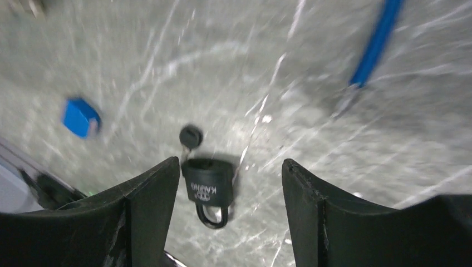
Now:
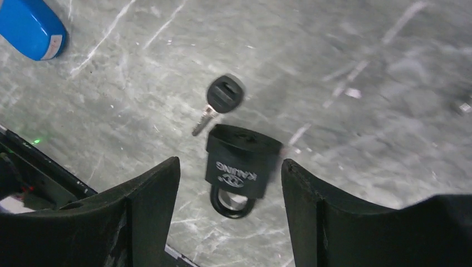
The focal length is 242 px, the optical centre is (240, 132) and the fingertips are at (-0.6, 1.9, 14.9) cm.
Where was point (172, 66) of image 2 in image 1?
[158, 125]
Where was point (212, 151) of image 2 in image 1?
[187, 175]
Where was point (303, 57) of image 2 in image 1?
[228, 102]
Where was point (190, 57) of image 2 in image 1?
[166, 117]
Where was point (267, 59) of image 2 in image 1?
[209, 109]
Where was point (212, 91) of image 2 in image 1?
[182, 136]
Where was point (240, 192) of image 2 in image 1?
[212, 204]
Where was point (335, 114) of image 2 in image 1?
[261, 136]
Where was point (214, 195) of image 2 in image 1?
[199, 212]
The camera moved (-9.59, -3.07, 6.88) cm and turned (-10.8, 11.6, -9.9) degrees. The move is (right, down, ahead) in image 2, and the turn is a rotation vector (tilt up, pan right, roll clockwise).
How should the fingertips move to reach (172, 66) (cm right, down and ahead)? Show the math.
Same point in image 1: (158, 125)
Lens distortion: small
Without the rotation = (158, 125) rotated by (10.8, -11.6, 9.9) degrees = (102, 55)
Parallax in x = 102 - 172 = -70 px
Pixels from centre = 102 - 240 = -138 px
Depth = (focal length * move right - pixels from centre * move ahead) / parallax = (242 * (-9.59) - (-138) * 6.88) / (-70) = (-2320.78 - (-949.44)) / (-70) = -1371.34 / (-70) = 19.6 cm
Right of the camera = (x - centre x) * depth / focal length = (172 - 240) * 19.6 / 242 = -5.5 cm
Down from the camera = (y - centre y) * depth / focal length = (66 - 132) * 19.6 / 242 = -5.3 cm
From the fingertips = (right, down, depth) - fingertips = (-5.5, -5.3, 19.6) - (-0.6, 1.9, 14.9) = (-4.9, -7.2, 4.7) cm
Between the fingers? no
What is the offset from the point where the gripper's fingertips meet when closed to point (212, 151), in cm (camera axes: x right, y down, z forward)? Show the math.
Same point in image 1: (187, 175)
Lens distortion: small
Without the rotation = (187, 175) rotated by (10.8, -11.6, 9.9) degrees = (130, 116)
Parallax in x = 130 - 212 = -82 px
Pixels from centre = 130 - 240 = -110 px
Depth = (focal length * move right - pixels from centre * move ahead) / parallax = (242 * (-9.59) - (-110) * 6.88) / (-82) = (-2320.78 - (-756.8)) / (-82) = -1563.98 / (-82) = 19.1 cm
Right of the camera = (x - centre x) * depth / focal length = (212 - 240) * 19.1 / 242 = -2.2 cm
Down from the camera = (y - centre y) * depth / focal length = (151 - 132) * 19.1 / 242 = 1.5 cm
From the fingertips = (right, down, depth) - fingertips = (-2.2, 1.5, 19.1) - (-0.6, 1.9, 14.9) = (-1.6, -0.4, 4.2) cm
Between the fingers? no
